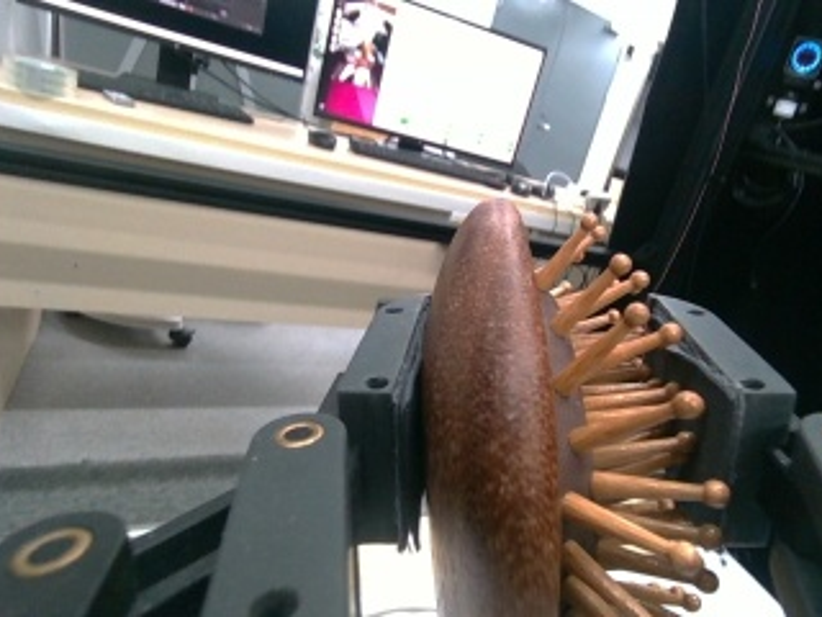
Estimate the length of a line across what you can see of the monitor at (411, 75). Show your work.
Physical size ≈ 58.9 cm
Edges: (328, 50), (527, 110)
Apparent size = sqrt((527 - 328)^2 + (110 - 50)^2) = 208 px
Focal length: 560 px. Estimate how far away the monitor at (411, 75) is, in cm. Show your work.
Depth = focal length * physical size / apparent size = 560 * 58.9 / 208 = 158.6 cm
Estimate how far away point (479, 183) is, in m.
1.53
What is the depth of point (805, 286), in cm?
124.0
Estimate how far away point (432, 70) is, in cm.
155.4
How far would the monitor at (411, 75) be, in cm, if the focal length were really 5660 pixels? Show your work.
Depth = focal length * physical size / apparent size = 5660 * 58.9 / 208 = 1602.8 cm
